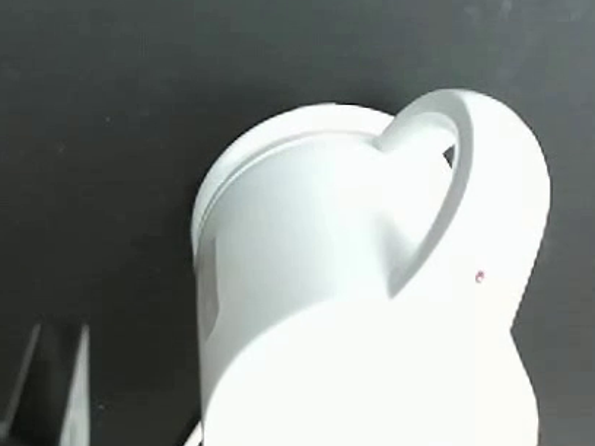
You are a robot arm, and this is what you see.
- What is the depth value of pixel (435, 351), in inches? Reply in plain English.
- The depth of pixel (435, 351) is 14.8 inches.
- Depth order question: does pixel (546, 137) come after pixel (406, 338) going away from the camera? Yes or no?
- Yes.
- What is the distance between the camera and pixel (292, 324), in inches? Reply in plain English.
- From the lens, pixel (292, 324) is about 14.8 inches away.
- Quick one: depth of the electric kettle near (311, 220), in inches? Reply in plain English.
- The camera is separated from the electric kettle near (311, 220) by 16.9 inches.
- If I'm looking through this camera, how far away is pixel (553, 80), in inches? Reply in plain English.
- The camera is separated from pixel (553, 80) by 20.9 inches.
